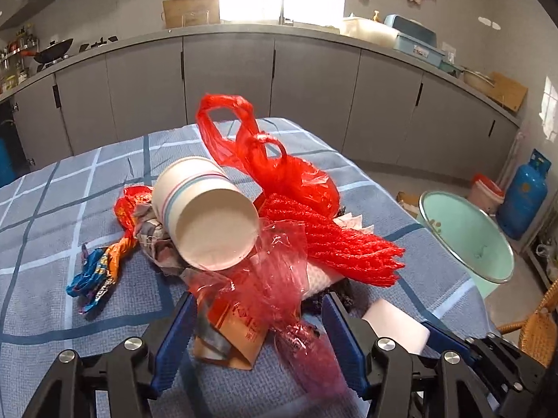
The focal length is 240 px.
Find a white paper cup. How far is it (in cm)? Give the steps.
Position in the image: (210, 223)
Endpoints: (170, 234), (240, 191)
Size in pixels = sqrt((240 - 170)^2 + (234 - 191)^2) = 82 px
True size ≈ 4.6 cm
Depth = focal length * true size / size in pixels = 240 * 4.6 / 82 = 13.5 cm
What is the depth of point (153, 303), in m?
0.188
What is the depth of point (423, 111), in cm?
103.9
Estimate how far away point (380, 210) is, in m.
0.291
